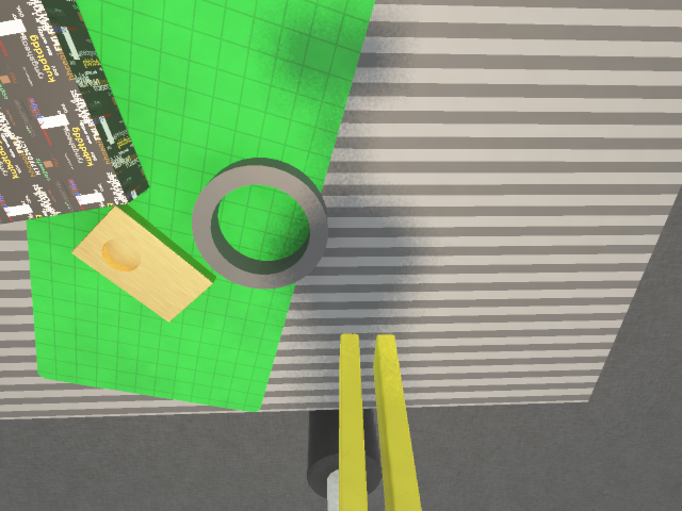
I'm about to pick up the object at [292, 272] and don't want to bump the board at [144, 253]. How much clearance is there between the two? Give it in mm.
18
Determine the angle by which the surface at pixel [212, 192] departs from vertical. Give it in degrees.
90
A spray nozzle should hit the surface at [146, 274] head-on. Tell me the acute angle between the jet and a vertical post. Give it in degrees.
0
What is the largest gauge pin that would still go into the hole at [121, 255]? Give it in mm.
30
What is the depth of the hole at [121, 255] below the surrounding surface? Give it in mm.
8
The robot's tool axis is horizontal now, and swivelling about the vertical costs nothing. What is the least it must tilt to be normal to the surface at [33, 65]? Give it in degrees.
90
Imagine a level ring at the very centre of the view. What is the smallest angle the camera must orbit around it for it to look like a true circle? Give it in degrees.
28
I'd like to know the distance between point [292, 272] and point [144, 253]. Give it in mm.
122
